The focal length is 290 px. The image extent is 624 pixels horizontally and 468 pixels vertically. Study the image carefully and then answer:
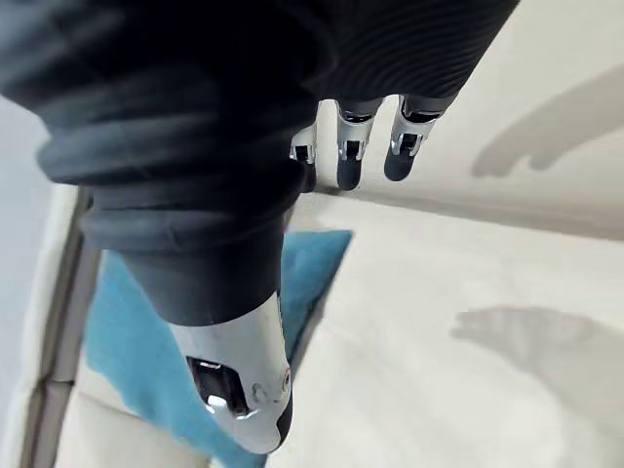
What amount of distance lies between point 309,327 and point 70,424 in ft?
1.981

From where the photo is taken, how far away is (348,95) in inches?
3.08

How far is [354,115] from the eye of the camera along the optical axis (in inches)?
5.64

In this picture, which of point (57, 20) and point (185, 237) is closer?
point (57, 20)

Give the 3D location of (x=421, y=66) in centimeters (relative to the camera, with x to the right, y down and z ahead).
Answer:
(2.9, -4.4, 7.3)

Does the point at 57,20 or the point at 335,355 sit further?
the point at 335,355

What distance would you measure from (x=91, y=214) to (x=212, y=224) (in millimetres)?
28

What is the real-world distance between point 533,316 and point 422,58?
31.7 cm

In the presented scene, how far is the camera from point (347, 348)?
383mm

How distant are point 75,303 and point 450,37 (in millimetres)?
756

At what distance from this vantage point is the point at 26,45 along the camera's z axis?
3.8cm

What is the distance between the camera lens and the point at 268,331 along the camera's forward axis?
7.4 centimetres

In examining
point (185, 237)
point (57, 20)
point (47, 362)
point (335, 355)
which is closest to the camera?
point (57, 20)

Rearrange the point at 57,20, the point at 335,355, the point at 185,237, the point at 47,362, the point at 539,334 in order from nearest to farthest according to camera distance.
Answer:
1. the point at 57,20
2. the point at 185,237
3. the point at 539,334
4. the point at 335,355
5. the point at 47,362

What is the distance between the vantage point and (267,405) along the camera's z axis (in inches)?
3.14

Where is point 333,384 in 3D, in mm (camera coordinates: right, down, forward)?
(38, 178, 377)

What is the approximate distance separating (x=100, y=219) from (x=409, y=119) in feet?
0.428

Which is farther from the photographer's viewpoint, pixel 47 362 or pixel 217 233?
pixel 47 362

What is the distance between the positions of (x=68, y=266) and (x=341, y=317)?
0.562 m

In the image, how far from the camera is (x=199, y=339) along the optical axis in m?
0.069

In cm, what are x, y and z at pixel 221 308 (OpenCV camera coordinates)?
(-1.8, 1.4, 6.5)

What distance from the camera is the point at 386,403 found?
330 millimetres

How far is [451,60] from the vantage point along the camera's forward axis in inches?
2.88
